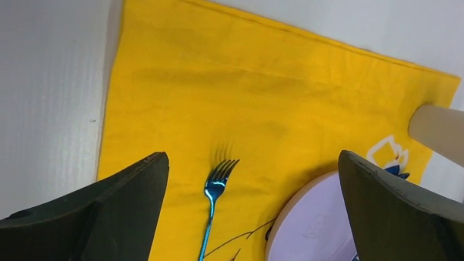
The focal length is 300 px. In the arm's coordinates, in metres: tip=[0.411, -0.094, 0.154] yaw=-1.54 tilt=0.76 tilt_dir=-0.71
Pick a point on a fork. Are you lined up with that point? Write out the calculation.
Fork: pixel (218, 178)
Where the gripper would land if it went straight down: (169, 100)
Error right in the picture: about 0.043 m
Error up in the picture: about -0.090 m
Picture right, in the arm's axes = (cos(yaw), sin(yaw)) = (cos(-1.54), sin(-1.54)) = (0.031, -1.000)
Picture up, in the arm's axes = (-sin(yaw), cos(yaw)) = (1.000, 0.031)
Move = error right * picture right + error up * picture up = 0.043 * (0.031, -1.000) + (-0.090) * (1.000, 0.031) = (-0.089, -0.046) m
Target = tip + move = (0.411, -0.094) + (-0.089, -0.046) = (0.322, -0.140) m
Distance to move = sqrt((-0.089)^2 + (-0.046)^2) = 0.100 m
Lined up (within 0.02 m)? 0.100 >= 0.02, so no
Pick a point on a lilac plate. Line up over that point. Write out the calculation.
Lilac plate: pixel (310, 245)
Where the gripper would land if it went straight down: (169, 100)
Error right in the picture: about 0.186 m
Error up in the picture: about -0.250 m
Picture right, in the arm's axes = (cos(yaw), sin(yaw)) = (cos(-1.54), sin(-1.54)) = (0.031, -1.000)
Picture up, in the arm's axes = (-sin(yaw), cos(yaw)) = (1.000, 0.031)
Move = error right * picture right + error up * picture up = 0.186 * (0.031, -1.000) + (-0.250) * (1.000, 0.031) = (-0.244, -0.194) m
Target = tip + move = (0.411, -0.094) + (-0.244, -0.194) = (0.167, -0.288) m
Distance to move = sqrt((-0.244)^2 + (-0.194)^2) = 0.312 m
Lined up already (within 0.02 m)? 0.312 >= 0.02, so no
